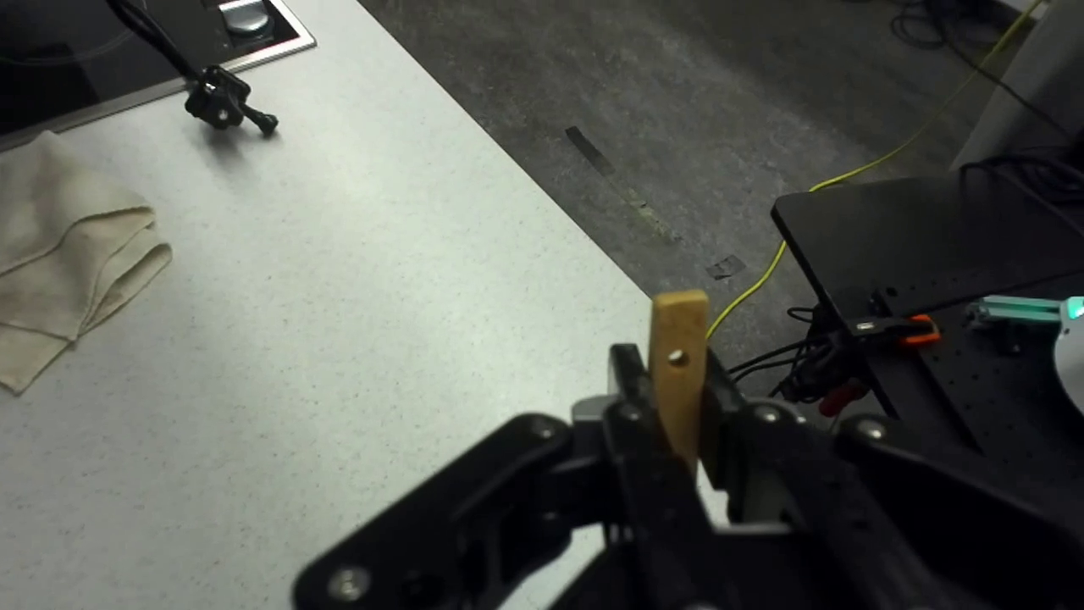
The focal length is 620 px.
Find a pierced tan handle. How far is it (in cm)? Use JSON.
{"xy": [679, 307], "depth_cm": 14.4}
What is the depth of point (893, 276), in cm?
64.3
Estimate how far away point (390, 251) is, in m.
0.469
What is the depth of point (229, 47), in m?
0.567
